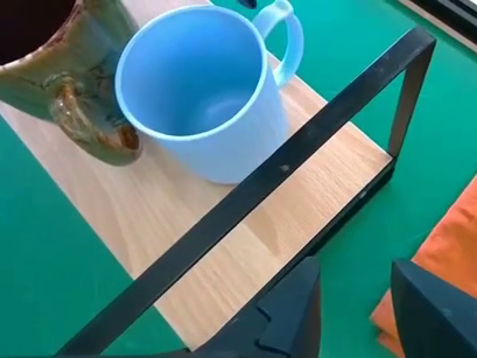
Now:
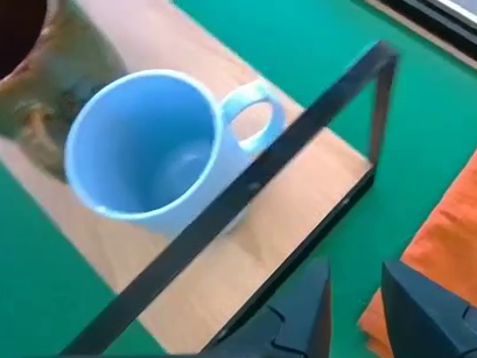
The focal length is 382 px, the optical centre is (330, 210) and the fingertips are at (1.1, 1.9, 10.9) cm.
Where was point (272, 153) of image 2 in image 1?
[305, 134]
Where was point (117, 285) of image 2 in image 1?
[132, 270]
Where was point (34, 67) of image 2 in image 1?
[67, 37]
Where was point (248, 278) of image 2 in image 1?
[263, 267]
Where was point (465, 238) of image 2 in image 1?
out of view
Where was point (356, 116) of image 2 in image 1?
[380, 110]
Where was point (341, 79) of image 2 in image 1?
[377, 63]
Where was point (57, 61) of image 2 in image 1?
[88, 33]
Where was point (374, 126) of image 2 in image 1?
[398, 120]
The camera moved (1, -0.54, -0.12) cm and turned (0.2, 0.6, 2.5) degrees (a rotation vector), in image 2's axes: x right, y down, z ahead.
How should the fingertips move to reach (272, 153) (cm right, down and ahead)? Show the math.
In image 1: (305, 134)
Lens distortion: small
With the camera's turn undone = (305, 134) rotated by (-0.2, -0.6, -2.5) degrees = (298, 137)
Shift in x = 298 - 272 = 26 px
Pixels from centre = 298 - 330 = -32 px
Depth = (focal length * move right - pixels from centre * move ahead) / shift = (382 * 1 - (-32) * (-0.12)) / 26 = (382 - 3.84) / 26 = 378.16 / 26 = 14.5 cm
Right of the camera = (x - centre x) * depth / focal length = (272 - 330) * 14.5 / 382 = -2.2 cm
Down from the camera = (y - centre y) * depth / focal length = (153 - 210) * 14.5 / 382 = -2.2 cm
From the fingertips = (right, down, depth) - fingertips = (-2.2, -2.2, 14.5) - (1.1, 1.9, 10.9) = (-3.3, -4.1, 3.6) cm
Would closing now pinch that exact spot? no
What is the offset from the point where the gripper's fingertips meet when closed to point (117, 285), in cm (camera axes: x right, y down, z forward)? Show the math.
In image 1: (132, 270)
Lens distortion: small
With the camera's turn undone = (132, 270) rotated by (-0.2, -0.6, -2.5) degrees = (130, 280)
Shift in x = 130 - 117 = 13 px
Pixels from centre = 130 - 330 = -200 px
Depth = (focal length * move right - pixels from centre * move ahead) / shift = (382 * 1 - (-200) * (-0.12)) / 13 = (382 - 24) / 13 = 358 / 13 = 27.5 cm
Right of the camera ≈ -15.6 cm
Down from the camera ≈ 5.5 cm
From the fingertips = (right, down, depth) - fingertips = (-15.6, 5.5, 27.5) - (1.1, 1.9, 10.9) = (-16.7, 3.6, 16.6) cm
Would closing now pinch that exact spot? no
